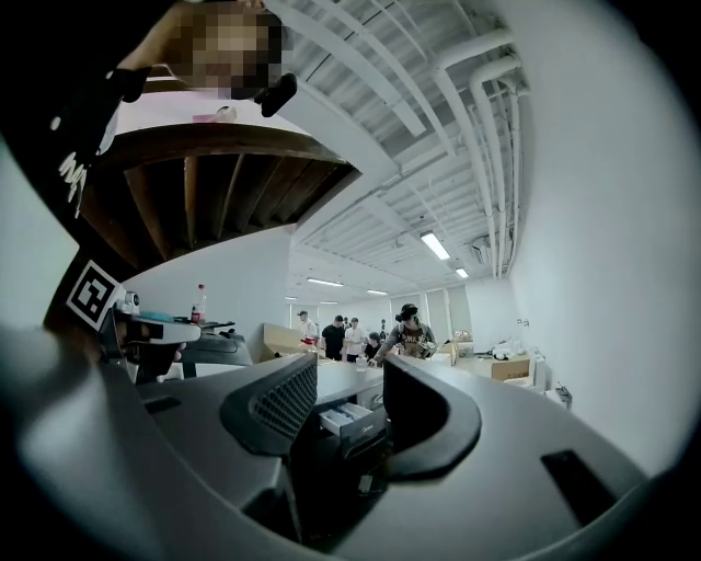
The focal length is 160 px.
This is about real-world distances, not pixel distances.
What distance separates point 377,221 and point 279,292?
1679 mm

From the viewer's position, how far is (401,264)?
4.082 m

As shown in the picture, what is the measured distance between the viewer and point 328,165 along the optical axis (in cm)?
121.4

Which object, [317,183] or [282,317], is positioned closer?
[317,183]

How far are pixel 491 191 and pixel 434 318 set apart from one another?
169.39 inches

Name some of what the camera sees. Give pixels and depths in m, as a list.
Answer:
- drawer [348,418]: 0.476 m

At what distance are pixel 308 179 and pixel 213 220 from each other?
91.0cm

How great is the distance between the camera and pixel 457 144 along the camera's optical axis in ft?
3.674

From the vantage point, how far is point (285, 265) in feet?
6.657

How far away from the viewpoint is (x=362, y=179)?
4.406 ft

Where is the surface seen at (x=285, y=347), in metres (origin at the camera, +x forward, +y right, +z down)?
(1.663, -0.748, 0.785)

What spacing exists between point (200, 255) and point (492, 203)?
3230 millimetres

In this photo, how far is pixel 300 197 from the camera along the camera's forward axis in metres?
1.550

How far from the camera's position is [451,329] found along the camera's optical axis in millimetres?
4588

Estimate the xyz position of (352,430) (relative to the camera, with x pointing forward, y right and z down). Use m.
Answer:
(0.385, -0.003, 0.455)

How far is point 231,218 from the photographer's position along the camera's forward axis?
4.363 ft

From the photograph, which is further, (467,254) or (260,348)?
(467,254)

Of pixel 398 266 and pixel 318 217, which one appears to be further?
pixel 398 266
